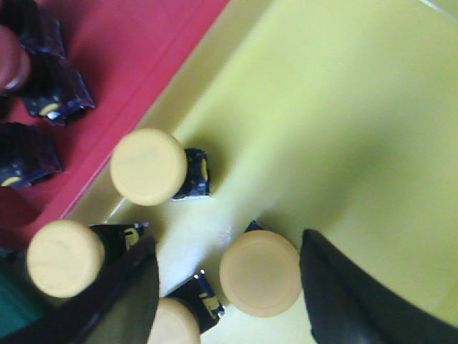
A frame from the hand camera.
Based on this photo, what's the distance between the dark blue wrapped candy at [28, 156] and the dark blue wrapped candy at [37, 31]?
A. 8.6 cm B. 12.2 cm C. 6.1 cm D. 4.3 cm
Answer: A
